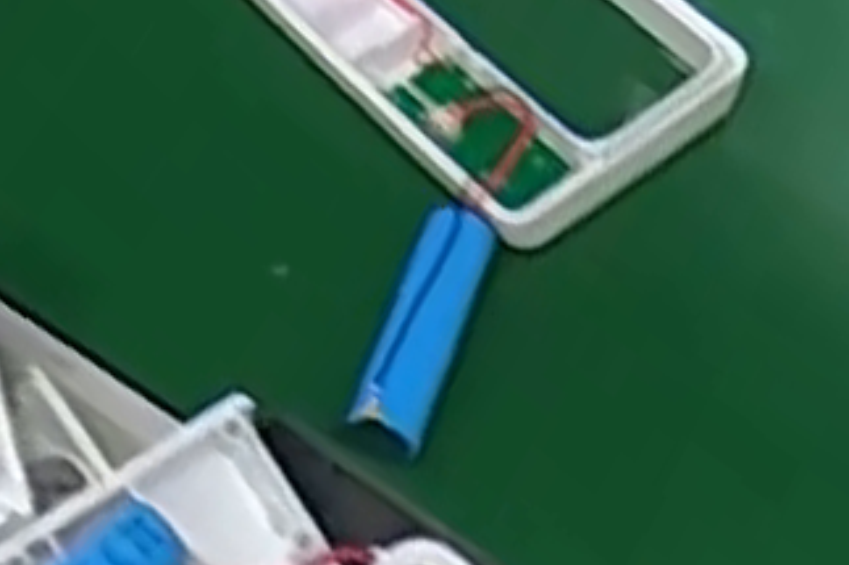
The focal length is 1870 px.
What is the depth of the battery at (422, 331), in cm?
35.3
